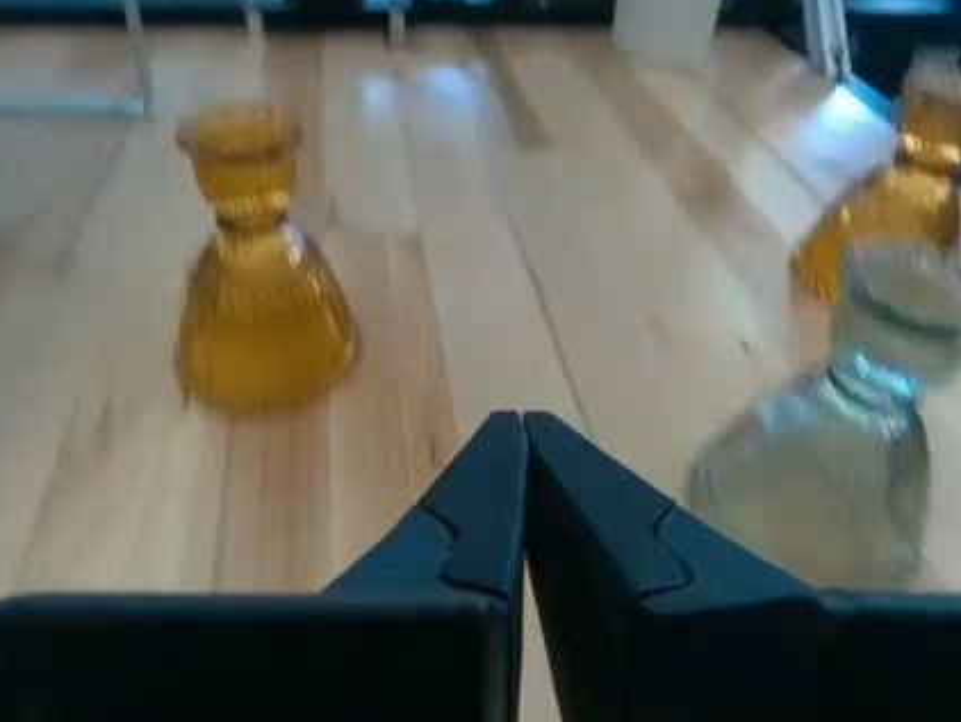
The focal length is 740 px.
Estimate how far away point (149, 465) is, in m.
0.24
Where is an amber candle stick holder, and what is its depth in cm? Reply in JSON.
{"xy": [267, 333], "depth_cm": 25.8}
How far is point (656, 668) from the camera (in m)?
0.06
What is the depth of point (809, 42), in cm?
57.8
